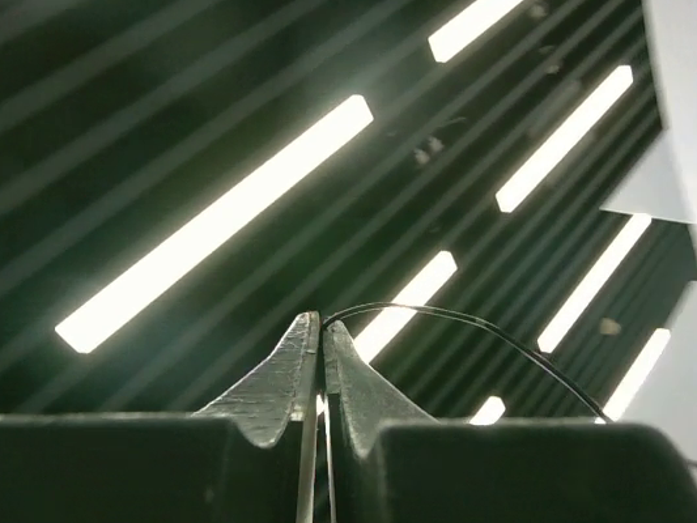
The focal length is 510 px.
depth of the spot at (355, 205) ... 191.2 centimeters
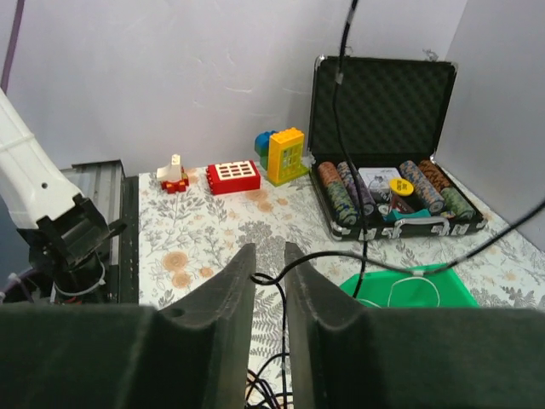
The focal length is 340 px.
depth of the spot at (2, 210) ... 59.0 centimeters
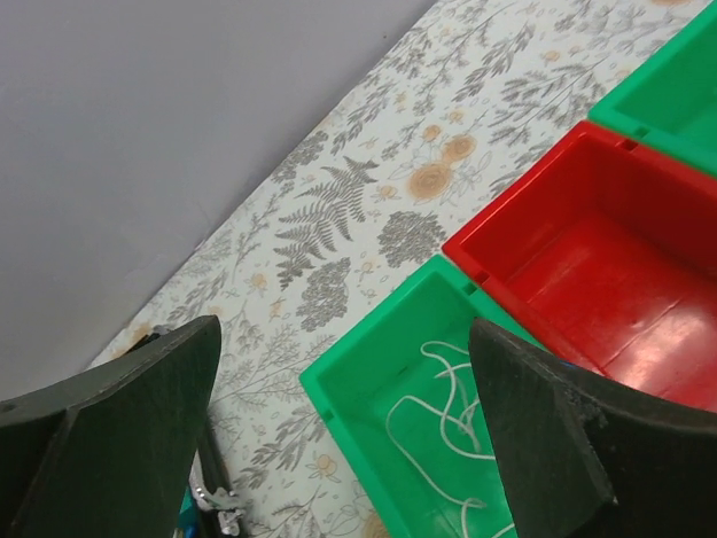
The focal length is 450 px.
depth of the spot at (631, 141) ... 25.7 centimeters
